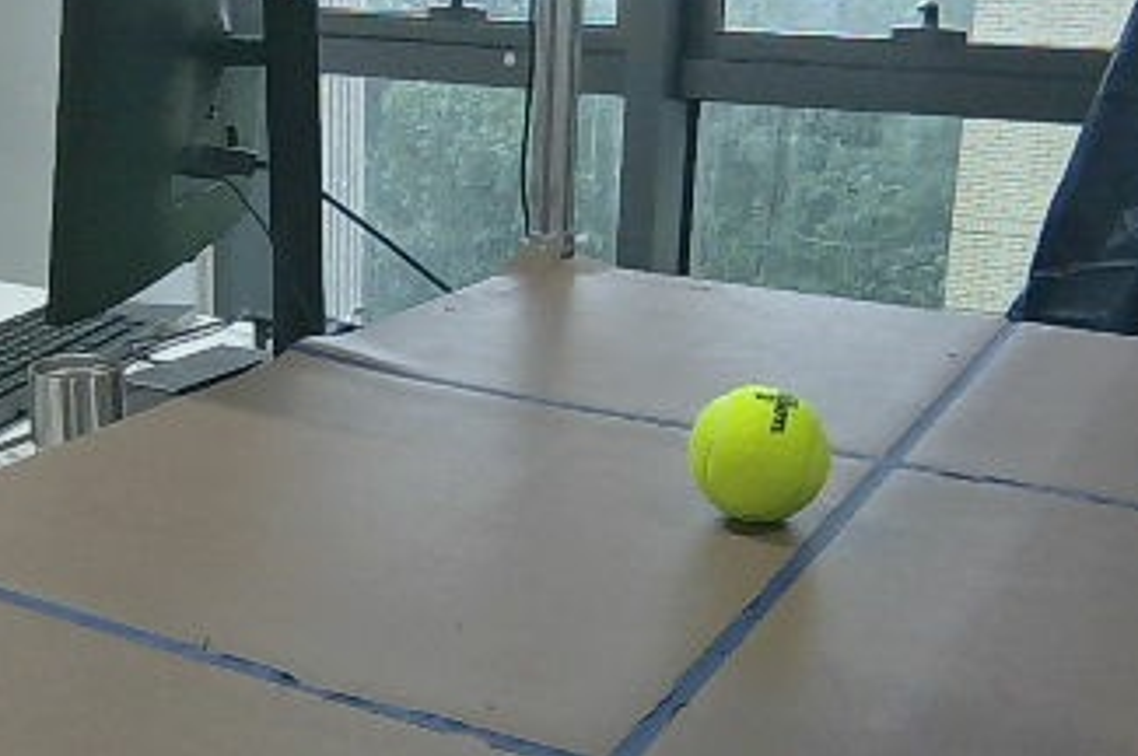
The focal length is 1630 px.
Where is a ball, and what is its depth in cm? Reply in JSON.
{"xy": [761, 449], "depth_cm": 77.6}
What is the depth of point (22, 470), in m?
0.856
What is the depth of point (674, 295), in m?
1.308
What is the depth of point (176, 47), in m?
1.151
